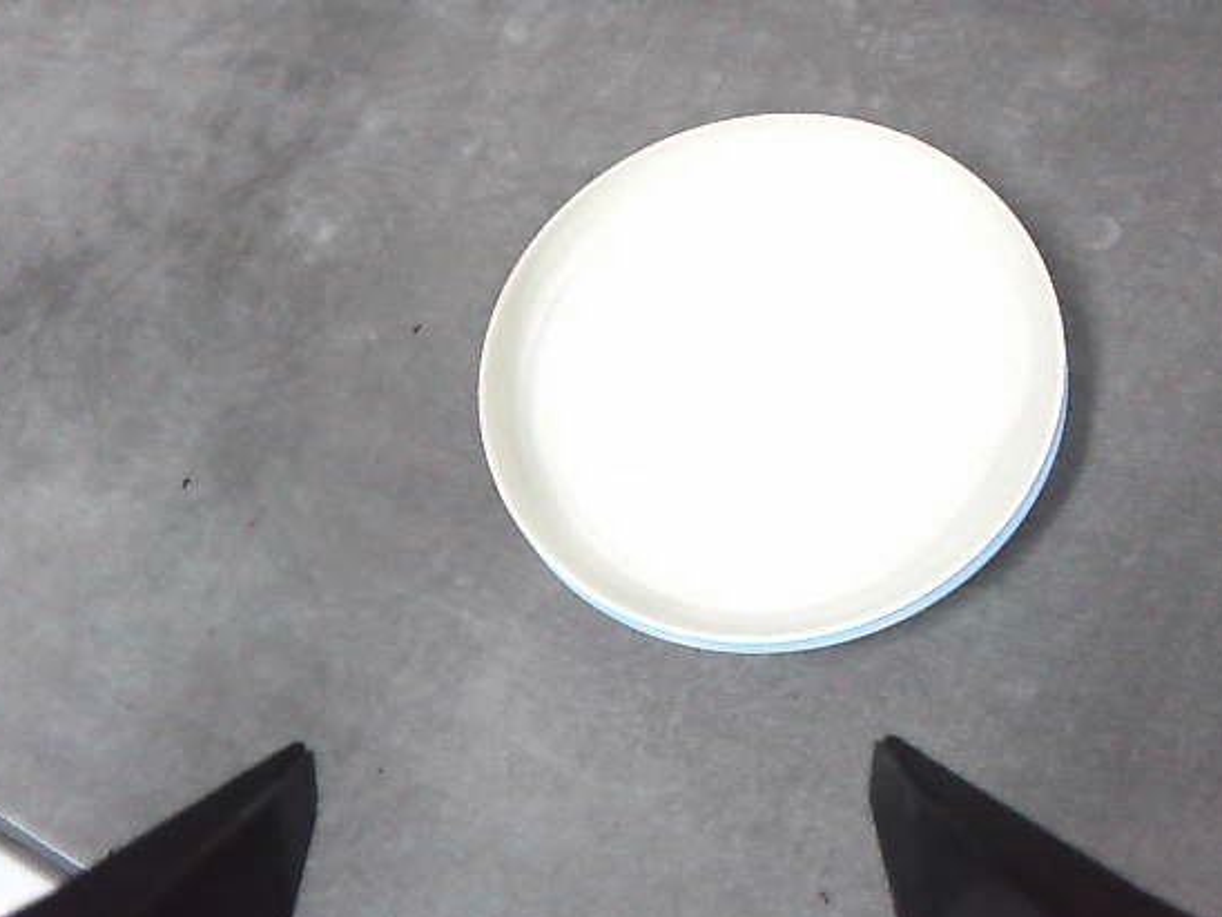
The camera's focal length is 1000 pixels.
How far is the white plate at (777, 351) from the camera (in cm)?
36.0
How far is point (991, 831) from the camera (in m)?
0.096
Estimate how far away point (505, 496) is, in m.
0.371
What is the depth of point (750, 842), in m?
0.323
